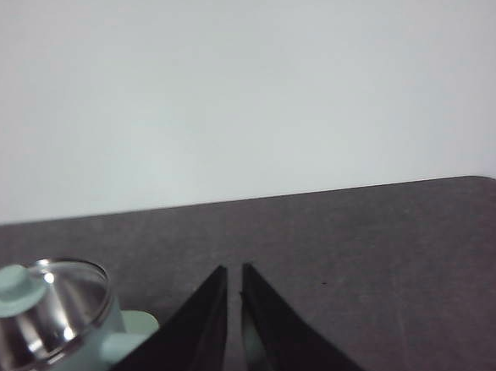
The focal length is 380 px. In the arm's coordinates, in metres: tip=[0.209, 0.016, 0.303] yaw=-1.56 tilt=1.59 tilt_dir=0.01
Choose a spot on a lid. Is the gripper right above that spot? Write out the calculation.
Lid: pixel (29, 319)
Spot straight below the gripper: below the image
Error right in the image ≈ -0.218 m
Error up in the image ≈ 0.190 m
Image right, in the arm's axes = (cos(yaw), sin(yaw)) = (cos(-1.56), sin(-1.56)) = (0.011, -1.000)
Image up, in the arm's axes = (-sin(yaw), cos(yaw)) = (1.000, 0.011)
Move = error right × image right + error up × image up = -0.218 × (0.011, -1.000) + 0.190 × (1.000, 0.011) = (0.188, 0.220) m
Target = tip + move = (0.209, 0.016) + (0.188, 0.220) = (0.397, 0.236) m
Distance to move = √(0.188² + 0.220²) = 0.289 m
Lined up (within 0.02 m)? 0.289 ≥ 0.02, so no
